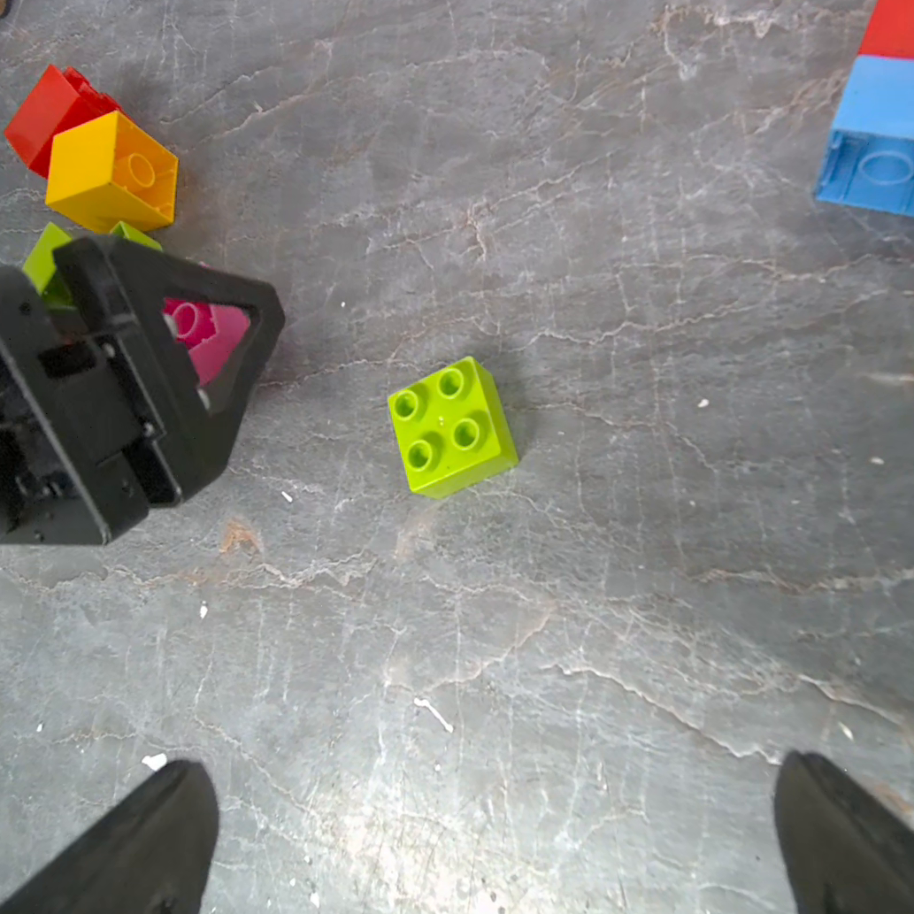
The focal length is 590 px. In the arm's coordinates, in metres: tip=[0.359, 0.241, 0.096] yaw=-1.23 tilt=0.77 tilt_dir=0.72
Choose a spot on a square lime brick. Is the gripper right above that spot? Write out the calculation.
Square lime brick: pixel (449, 418)
Spot straight below the gripper: (596, 706)
Offset right in the picture ≈ -0.039 m
Offset up in the picture ≈ 0.079 m
Picture right, in the arm's axes = (cos(yaw), sin(yaw)) = (cos(-1.23), sin(-1.23)) = (0.334, -0.942)
Picture up, in the arm's axes = (-sin(yaw), cos(yaw)) = (0.942, 0.334)
Move = offset right · picture right + offset up · picture up = -0.039 · (0.334, -0.942) + 0.079 · (0.942, 0.334) = (0.061, 0.063) m
Goal = tip + move = (0.359, 0.241) + (0.061, 0.063) = (0.420, 0.304) m
Length of the move = √(0.061² + 0.063²) = 0.088 m
Lined up (within 0.02 m)? 0.088 ≥ 0.02, so no
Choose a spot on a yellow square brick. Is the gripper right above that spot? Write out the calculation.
Yellow square brick: pixel (113, 168)
Spot straight below the gripper: (596, 706)
Offset right in the picture ≈ -0.187 m
Offset up in the picture ≈ 0.187 m
Picture right, in the arm's axes = (cos(yaw), sin(yaw)) = (cos(-1.23), sin(-1.23)) = (0.334, -0.942)
Picture up, in the arm's axes = (-sin(yaw), cos(yaw)) = (0.942, 0.334)
Move = offset right · picture right + offset up · picture up = -0.187 · (0.334, -0.942) + 0.187 · (0.942, 0.334) = (0.114, 0.239) m
Goal = tip + move = (0.359, 0.241) + (0.114, 0.239) = (0.473, 0.480) m
Length of the move = √(0.114² + 0.239²) = 0.265 m
Lined up (within 0.02 m)? 0.265 ≥ 0.02, so no
